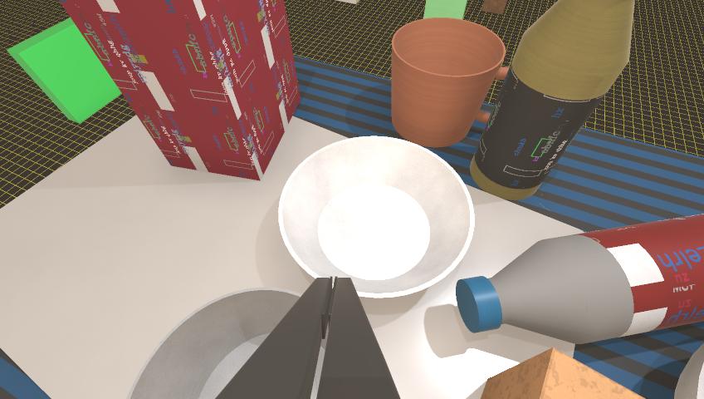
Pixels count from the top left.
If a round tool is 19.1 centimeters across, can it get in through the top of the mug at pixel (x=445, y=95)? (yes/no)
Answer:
no
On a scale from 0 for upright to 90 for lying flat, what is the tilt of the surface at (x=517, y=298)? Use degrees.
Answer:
60°
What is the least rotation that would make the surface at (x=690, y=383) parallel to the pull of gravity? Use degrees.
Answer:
4°
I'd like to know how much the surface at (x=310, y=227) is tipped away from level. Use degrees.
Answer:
54°
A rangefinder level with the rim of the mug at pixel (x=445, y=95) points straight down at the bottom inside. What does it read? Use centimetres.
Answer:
7.6 centimeters
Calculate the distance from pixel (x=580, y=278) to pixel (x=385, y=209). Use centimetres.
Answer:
13.2 centimeters
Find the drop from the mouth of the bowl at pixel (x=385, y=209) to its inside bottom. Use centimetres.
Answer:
3.1 centimeters
